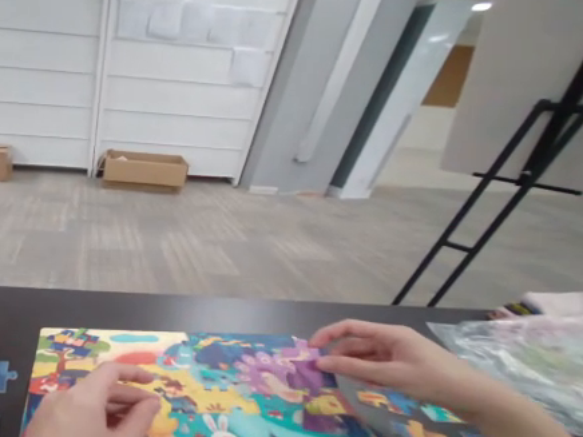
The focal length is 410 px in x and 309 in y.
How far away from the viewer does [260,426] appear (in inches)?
14.50

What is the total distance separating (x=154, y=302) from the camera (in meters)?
1.584

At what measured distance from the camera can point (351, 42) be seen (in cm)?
294.8

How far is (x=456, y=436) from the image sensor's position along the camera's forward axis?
455mm

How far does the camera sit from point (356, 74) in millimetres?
3169

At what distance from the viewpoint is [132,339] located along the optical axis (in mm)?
429

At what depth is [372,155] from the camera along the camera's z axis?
3.682 metres

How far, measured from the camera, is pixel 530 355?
61.6 centimetres

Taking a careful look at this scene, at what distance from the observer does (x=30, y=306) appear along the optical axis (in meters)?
1.258

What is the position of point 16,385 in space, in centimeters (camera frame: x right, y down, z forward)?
(-23.8, 20.4, 30.8)

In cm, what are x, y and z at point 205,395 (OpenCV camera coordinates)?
(-7.4, 22.3, 38.4)
